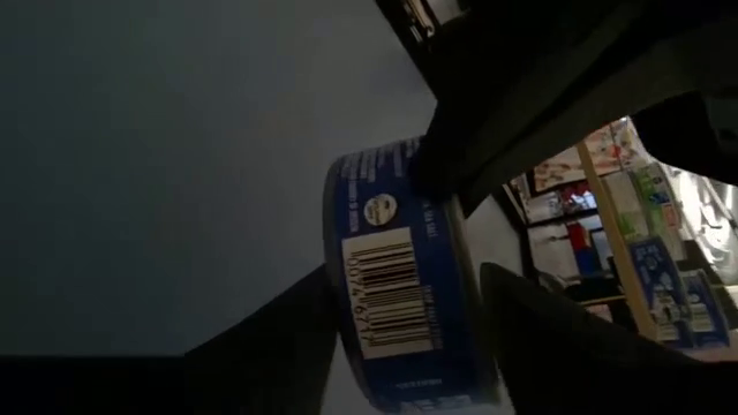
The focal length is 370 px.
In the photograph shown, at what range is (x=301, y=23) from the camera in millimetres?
266

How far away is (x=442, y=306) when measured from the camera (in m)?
0.080

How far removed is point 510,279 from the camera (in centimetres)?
8.8

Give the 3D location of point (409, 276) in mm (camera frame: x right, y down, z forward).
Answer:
(8, 14, 81)

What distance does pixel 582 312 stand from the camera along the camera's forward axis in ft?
0.233

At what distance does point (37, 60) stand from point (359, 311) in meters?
0.135

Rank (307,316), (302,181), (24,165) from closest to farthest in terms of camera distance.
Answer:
(307,316) → (24,165) → (302,181)

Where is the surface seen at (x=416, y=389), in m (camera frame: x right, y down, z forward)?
(0.010, 0.040, 0.083)

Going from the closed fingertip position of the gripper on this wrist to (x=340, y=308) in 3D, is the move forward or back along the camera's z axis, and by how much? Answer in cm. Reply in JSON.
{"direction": "back", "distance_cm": 2.5}

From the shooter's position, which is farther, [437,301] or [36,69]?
[36,69]

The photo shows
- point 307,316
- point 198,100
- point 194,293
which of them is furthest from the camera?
point 198,100

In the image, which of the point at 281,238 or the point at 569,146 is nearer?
the point at 569,146

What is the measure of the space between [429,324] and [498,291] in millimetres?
19

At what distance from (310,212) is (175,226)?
0.082m

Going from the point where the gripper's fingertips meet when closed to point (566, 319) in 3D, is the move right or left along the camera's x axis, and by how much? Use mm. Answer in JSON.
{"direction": "right", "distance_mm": 25}

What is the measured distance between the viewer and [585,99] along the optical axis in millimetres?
76

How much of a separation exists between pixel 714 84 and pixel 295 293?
0.099 meters

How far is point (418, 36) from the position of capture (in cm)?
45.3

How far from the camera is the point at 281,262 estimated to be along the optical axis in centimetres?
18.7

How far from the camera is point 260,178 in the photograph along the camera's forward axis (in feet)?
0.624

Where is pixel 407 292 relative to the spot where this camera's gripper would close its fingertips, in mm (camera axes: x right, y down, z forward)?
(-3, -1, -28)

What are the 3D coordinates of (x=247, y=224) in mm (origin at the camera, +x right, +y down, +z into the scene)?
(-59, 7, 176)

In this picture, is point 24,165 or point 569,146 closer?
point 569,146

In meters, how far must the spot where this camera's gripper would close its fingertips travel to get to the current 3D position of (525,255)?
0.603

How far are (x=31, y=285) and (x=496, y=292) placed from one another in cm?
12.7

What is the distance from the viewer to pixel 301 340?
65 mm

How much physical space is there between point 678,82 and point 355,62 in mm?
274
